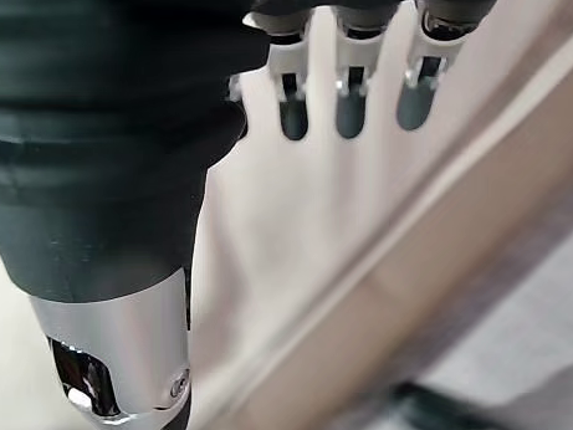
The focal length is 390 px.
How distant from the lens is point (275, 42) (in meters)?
0.136

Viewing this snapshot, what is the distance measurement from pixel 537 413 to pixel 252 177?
0.447 metres

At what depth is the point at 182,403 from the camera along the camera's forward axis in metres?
0.087

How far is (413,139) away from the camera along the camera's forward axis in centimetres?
36.7

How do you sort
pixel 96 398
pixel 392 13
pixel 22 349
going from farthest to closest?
pixel 22 349
pixel 392 13
pixel 96 398

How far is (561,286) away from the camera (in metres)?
0.491

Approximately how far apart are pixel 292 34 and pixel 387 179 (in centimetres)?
26.0

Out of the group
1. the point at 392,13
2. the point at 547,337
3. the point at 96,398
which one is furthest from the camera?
the point at 547,337

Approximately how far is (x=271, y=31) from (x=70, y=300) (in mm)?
104

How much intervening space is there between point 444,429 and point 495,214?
289 mm

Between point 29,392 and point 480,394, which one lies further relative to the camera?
point 480,394

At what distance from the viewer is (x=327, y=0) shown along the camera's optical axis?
0.292 ft

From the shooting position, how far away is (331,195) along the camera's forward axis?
35.9 centimetres

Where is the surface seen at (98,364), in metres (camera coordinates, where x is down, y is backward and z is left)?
(0.028, -0.072, 0.035)

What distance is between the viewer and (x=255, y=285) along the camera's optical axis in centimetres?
37.4

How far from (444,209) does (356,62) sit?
29.7 cm

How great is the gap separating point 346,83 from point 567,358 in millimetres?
493

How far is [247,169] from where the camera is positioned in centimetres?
31.9

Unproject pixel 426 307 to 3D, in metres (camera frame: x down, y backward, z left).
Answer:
(0.101, -0.420, -0.152)

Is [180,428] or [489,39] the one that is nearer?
[180,428]

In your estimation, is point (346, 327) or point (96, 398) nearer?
point (96, 398)

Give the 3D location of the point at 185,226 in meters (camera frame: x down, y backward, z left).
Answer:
(0.002, -0.069, 0.018)

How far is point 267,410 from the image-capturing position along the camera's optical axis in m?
0.439
